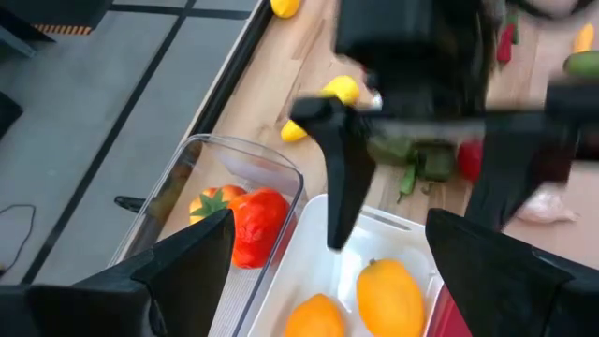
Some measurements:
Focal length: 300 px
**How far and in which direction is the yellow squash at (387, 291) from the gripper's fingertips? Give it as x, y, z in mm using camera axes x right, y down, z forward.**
(67, 90, 165)

